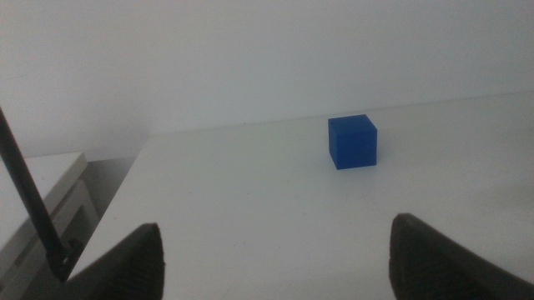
[INFO] the thin dark rod range from camera: 0.422 m
[INFO] sensor-to-blue cube distance: 0.461 m
[INFO] gripper opening for the blue cube: 0.063 m
